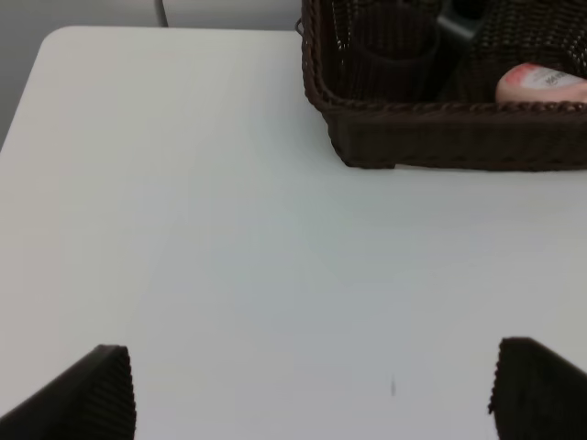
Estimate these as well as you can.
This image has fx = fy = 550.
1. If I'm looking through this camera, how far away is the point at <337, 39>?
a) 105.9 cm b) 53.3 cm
b
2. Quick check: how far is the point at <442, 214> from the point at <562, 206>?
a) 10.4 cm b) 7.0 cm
a
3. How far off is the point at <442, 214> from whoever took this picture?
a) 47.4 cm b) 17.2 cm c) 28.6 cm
a
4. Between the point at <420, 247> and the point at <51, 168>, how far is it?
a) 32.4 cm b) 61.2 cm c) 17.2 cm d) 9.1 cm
a
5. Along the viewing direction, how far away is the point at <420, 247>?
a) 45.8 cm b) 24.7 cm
a
